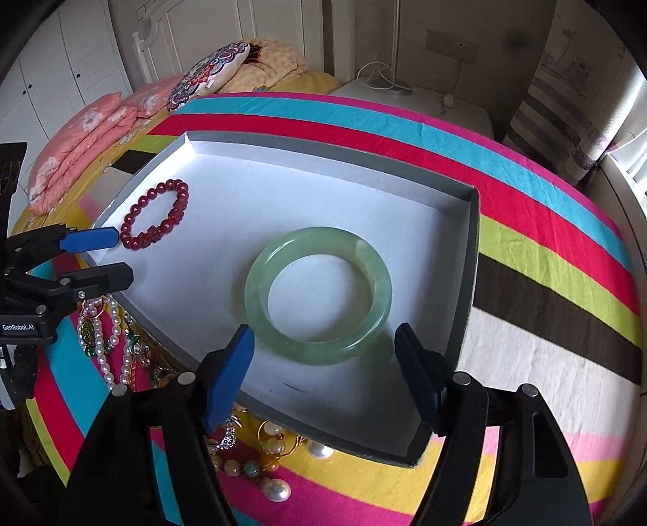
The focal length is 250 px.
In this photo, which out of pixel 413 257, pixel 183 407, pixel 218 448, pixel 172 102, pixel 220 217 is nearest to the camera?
pixel 183 407

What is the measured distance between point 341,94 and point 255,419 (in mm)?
815

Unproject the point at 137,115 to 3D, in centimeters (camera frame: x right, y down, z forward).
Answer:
(-94.8, -76.8, 80.5)

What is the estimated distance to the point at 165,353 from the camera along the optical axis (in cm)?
12.9

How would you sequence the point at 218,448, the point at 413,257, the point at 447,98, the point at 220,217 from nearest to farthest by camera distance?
1. the point at 218,448
2. the point at 413,257
3. the point at 220,217
4. the point at 447,98

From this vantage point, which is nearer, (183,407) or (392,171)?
(183,407)

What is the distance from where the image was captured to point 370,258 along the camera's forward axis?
138 mm

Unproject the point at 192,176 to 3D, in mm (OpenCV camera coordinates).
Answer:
(-135, -93, 215)

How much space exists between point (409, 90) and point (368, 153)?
0.749 m

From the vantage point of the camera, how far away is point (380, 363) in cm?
11.9

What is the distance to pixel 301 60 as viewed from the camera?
73.3 cm

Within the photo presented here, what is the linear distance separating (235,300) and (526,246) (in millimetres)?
227

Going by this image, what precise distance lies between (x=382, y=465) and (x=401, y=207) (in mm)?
168

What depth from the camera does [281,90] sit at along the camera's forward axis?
0.687 metres

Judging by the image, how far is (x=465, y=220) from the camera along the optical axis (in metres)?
0.154

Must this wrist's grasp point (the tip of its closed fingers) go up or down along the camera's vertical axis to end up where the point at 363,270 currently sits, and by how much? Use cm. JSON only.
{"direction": "up", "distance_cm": 3.5}

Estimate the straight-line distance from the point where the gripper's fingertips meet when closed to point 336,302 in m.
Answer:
0.021

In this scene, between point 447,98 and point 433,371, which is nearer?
point 433,371

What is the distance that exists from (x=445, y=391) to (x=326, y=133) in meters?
0.257

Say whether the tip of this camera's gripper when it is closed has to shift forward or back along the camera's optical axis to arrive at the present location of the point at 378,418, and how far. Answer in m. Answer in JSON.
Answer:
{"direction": "back", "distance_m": 0.025}

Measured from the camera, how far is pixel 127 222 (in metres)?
0.181

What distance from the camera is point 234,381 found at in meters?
0.084

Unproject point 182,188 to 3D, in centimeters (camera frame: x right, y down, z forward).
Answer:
(-13.3, -7.4, 19.6)

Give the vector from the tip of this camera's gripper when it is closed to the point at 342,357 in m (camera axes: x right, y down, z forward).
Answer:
(0.007, 0.007, -0.014)

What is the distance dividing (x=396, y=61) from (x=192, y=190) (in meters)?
0.843

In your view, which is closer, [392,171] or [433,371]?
[433,371]

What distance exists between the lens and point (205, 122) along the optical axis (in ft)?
0.962
